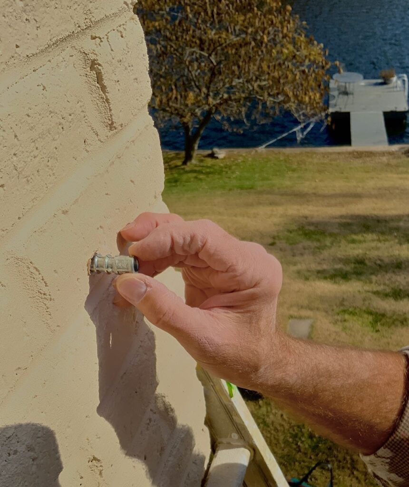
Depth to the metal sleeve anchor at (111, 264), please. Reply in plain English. The distance from the camera to the metal sleeve anchor at (111, 264) is 0.573 m.
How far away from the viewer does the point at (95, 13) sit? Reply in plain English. The distance from the camera to the point at (95, 13) is 0.553 m.
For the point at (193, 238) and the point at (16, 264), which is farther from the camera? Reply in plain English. Comparing how far the point at (193, 238) and the point at (16, 264) are from the camera, the farther is the point at (193, 238).
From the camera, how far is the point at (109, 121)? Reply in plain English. The depth at the point at (109, 121) is 0.585 m.
